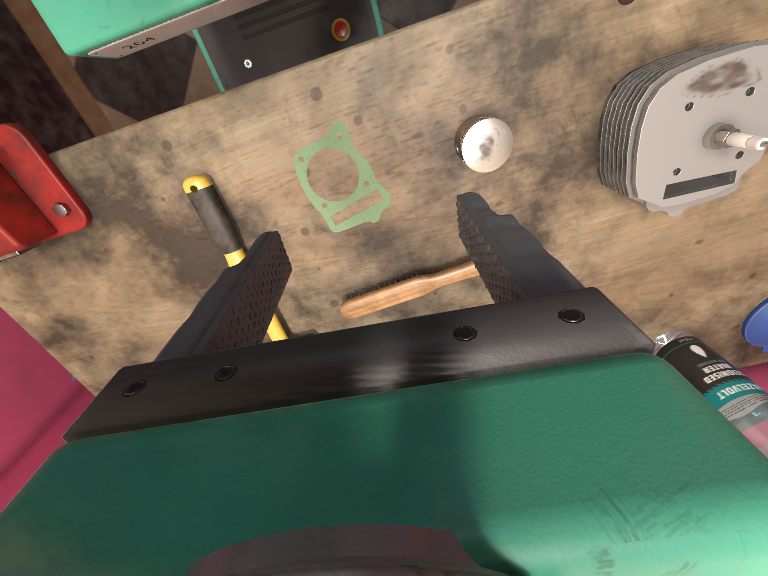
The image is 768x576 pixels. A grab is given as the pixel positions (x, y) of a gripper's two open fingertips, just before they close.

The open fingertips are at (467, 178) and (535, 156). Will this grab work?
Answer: No

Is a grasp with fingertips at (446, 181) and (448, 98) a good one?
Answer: No

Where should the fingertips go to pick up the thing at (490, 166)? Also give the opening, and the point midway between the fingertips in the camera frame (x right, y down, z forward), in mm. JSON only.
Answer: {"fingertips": [[461, 172], [500, 109]], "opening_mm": 77, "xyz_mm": [111, -168, 401]}

